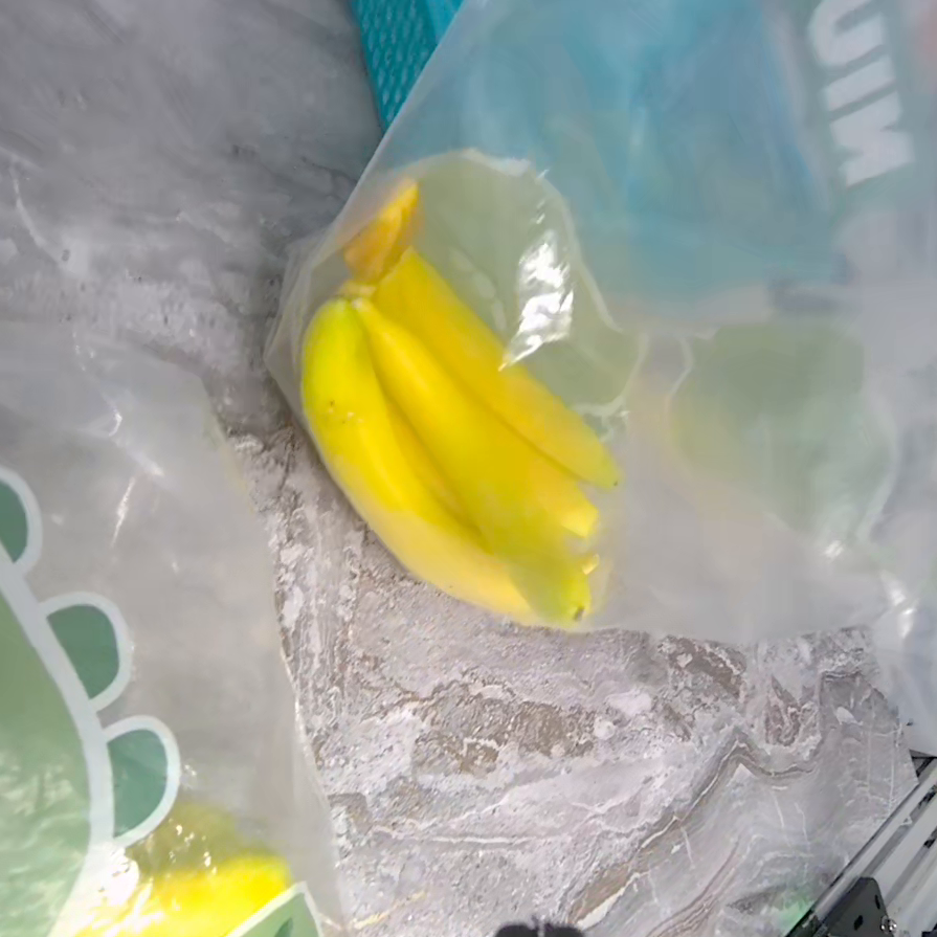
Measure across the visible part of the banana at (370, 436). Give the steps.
Real span ≈ 12.3 cm
Opposite edges: (308, 331), (467, 601)
Span in pixels = √((467 - 308)² + (601 - 331)²) = 313 px
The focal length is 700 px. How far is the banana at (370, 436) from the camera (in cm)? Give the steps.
Depth = focal length × real span / span in pixels = 700 × 12.3 / 313 = 27.5 cm
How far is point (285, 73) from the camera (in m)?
0.368
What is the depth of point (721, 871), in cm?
45.7
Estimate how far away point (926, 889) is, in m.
0.627
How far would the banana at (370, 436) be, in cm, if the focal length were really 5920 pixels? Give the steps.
Depth = focal length × real span / span in pixels = 5920 × 12.3 / 313 = 232.6 cm
